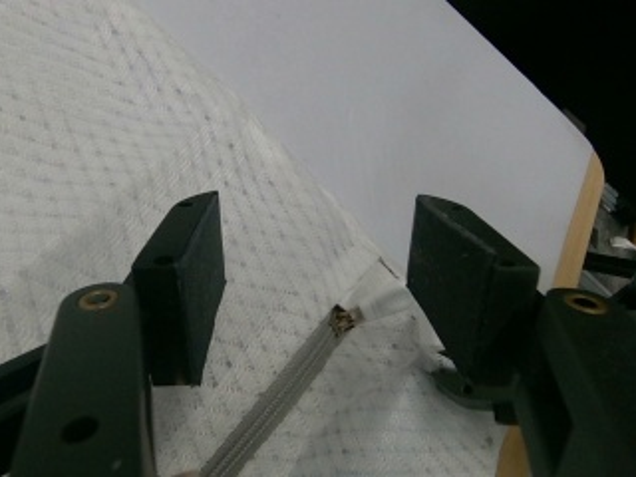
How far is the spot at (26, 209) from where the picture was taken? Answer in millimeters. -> 119 mm or so.
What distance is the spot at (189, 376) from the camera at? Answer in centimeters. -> I'd estimate 8.2 cm.
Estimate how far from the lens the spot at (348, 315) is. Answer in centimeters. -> The depth is 15.6 cm.
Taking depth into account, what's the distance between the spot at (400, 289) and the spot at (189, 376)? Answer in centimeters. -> It's about 10.4 cm.
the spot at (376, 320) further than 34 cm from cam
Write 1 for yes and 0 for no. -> 0
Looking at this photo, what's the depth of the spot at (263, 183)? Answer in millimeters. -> That's 157 mm.
